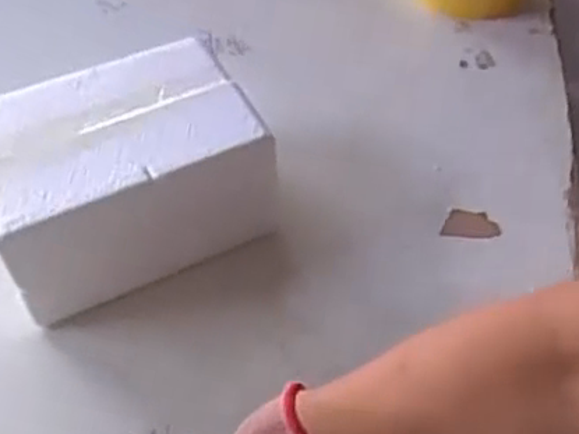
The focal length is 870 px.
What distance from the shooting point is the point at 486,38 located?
3.258 ft

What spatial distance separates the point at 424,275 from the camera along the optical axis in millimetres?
746

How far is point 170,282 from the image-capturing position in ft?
2.42

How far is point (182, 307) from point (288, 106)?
27.4cm

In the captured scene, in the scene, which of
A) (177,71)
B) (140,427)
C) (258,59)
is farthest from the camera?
(258,59)

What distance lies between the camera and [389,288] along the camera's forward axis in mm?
735

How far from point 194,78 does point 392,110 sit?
0.26 metres

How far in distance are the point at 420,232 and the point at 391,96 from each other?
21.2cm

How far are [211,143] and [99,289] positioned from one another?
0.15 m

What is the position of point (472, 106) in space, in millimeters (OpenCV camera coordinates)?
(199, -120, 928)

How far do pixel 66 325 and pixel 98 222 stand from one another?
0.304 ft

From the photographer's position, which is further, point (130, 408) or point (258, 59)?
point (258, 59)

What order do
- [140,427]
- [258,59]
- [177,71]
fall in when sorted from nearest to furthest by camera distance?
[140,427] < [177,71] < [258,59]

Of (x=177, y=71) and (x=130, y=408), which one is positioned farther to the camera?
(x=177, y=71)

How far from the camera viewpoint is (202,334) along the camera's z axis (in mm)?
712

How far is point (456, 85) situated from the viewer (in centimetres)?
93.3

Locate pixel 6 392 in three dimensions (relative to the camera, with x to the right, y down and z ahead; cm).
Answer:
(-21.2, 13.2, 69.1)

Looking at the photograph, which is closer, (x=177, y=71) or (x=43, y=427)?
(x=43, y=427)

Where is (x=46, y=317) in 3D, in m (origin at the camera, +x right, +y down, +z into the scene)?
(-0.191, 0.079, 0.721)

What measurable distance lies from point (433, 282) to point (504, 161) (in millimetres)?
246

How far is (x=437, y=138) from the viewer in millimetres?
926

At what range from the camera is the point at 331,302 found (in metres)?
0.72

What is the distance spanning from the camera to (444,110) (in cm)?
93.2
